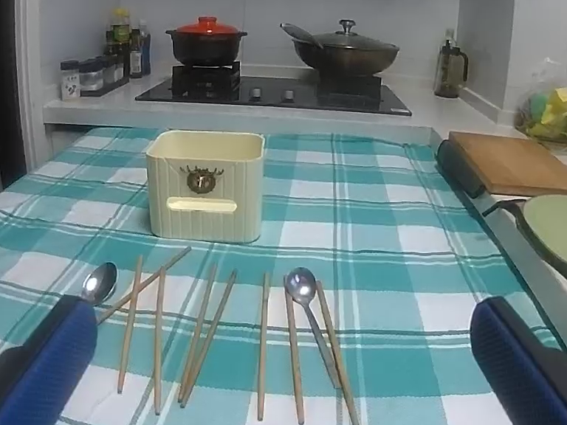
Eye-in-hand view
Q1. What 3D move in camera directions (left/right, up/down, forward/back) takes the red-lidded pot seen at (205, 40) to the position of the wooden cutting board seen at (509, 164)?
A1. right 642 mm, down 359 mm, back 515 mm

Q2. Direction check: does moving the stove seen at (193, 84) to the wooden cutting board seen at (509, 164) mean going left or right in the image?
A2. right

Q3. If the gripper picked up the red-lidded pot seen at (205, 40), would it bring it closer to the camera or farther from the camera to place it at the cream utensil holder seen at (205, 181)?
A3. closer

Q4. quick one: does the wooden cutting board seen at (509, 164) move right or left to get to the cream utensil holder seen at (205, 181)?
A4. left

